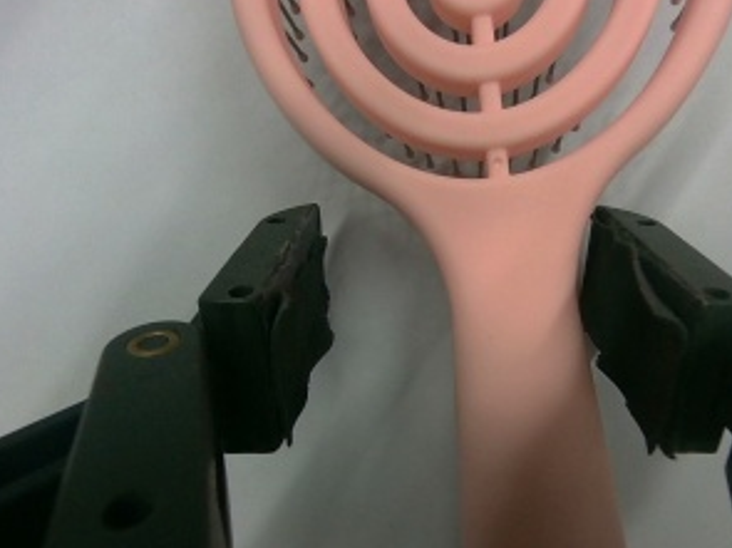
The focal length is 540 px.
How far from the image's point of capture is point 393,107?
74 millimetres

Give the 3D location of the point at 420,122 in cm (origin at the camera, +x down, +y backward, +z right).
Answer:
(-2.1, -7.4, 0.8)

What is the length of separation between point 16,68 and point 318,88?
0.064 metres

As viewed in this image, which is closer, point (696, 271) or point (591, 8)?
point (696, 271)

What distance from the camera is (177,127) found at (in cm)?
11.3

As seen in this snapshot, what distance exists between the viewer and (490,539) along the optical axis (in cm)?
6.9

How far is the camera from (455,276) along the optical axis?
0.245ft

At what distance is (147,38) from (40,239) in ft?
0.151

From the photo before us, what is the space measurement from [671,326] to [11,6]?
0.138 m

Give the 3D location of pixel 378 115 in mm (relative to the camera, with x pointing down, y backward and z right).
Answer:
(-22, -75, 2)

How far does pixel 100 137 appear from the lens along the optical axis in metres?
0.114

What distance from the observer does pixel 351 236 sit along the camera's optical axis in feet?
0.353

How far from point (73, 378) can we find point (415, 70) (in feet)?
0.284

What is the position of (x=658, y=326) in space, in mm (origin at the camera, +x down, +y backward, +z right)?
(6, -63, 36)

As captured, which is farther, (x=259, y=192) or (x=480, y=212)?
(x=259, y=192)

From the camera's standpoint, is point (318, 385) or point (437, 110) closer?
point (437, 110)

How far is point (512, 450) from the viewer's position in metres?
0.070

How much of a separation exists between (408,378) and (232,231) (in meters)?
0.045

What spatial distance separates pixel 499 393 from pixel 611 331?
1.9cm

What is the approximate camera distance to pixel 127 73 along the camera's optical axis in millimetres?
115

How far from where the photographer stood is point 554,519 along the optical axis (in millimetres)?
66
